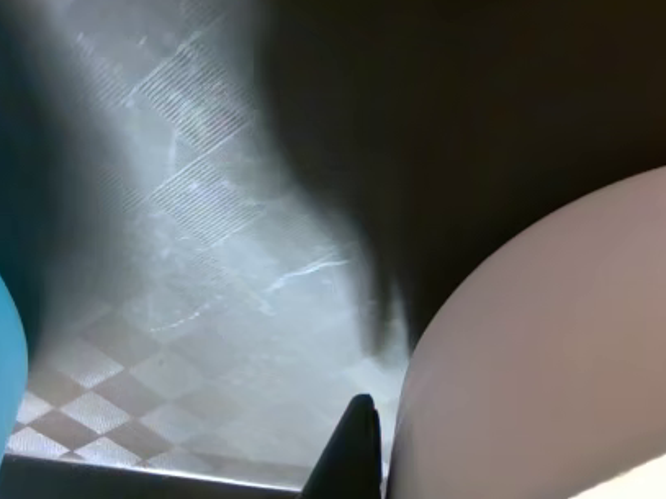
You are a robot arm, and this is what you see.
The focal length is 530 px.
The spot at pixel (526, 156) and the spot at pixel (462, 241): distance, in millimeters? roughly 18 millimeters
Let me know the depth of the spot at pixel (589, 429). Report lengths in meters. Maybe 0.052 meters.
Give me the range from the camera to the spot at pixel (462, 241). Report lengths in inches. Depth: 3.4 inches.
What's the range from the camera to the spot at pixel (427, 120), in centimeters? 7.3 centimeters from the camera.
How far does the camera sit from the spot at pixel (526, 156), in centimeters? Looks like 7.5 centimeters.
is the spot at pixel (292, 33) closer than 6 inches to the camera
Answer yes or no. yes
